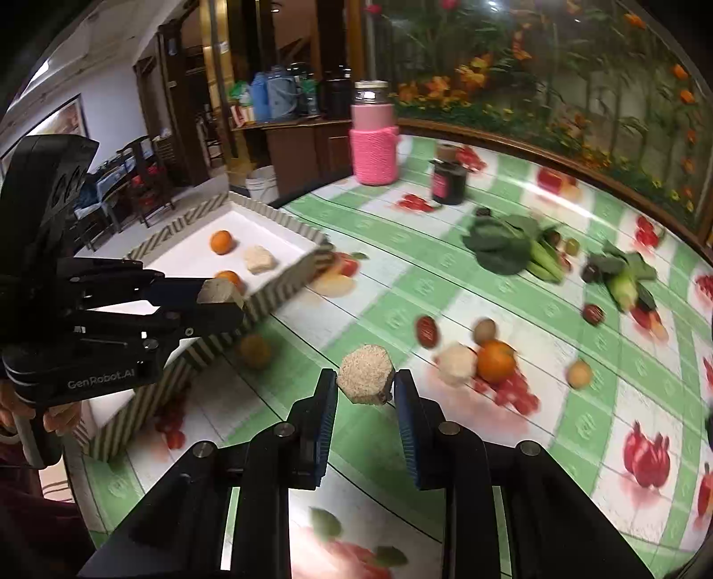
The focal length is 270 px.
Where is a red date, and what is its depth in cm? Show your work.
Pixel: (425, 332)
Edge pixels: (425, 315), (430, 349)
Size in the image = sqrt((430 - 425)^2 + (349 - 315)^2) = 34 px
True size: about 2.8 cm
Depth = focal length * true size / size in the image = 270 * 2.8 / 34 = 22.2 cm
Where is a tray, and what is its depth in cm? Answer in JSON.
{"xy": [285, 285], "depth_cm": 24.9}
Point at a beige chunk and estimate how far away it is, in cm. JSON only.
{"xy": [455, 364], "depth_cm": 18.7}
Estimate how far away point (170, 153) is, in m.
2.607
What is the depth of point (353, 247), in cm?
31.6
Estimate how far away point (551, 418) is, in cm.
16.2
